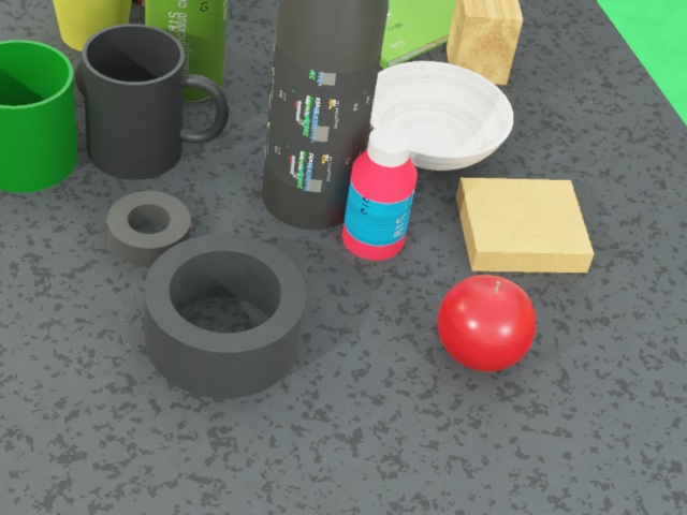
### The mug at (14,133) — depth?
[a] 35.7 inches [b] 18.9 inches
a

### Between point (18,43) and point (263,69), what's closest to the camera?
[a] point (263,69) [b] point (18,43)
b

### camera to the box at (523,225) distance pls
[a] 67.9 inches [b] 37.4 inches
b

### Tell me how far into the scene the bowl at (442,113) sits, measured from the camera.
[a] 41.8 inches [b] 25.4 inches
a

